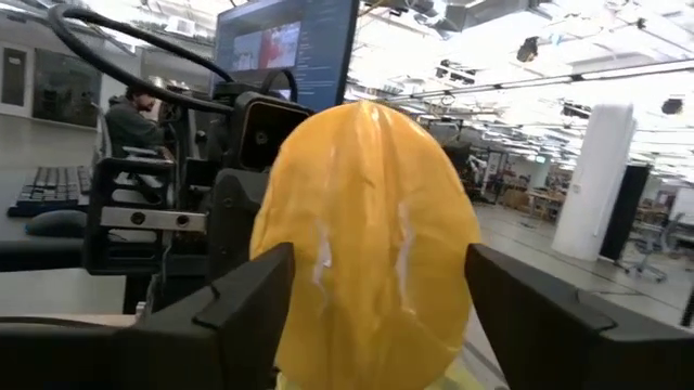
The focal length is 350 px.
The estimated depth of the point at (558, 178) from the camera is 6.18 meters.
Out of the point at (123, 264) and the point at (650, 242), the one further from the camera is the point at (650, 242).
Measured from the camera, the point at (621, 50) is 4.78 meters away.
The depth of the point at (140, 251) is 0.19 meters.
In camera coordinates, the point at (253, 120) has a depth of 0.22 meters.
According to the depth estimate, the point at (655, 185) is 5.29 meters from the camera.
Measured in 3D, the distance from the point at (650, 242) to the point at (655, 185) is 0.86 meters.
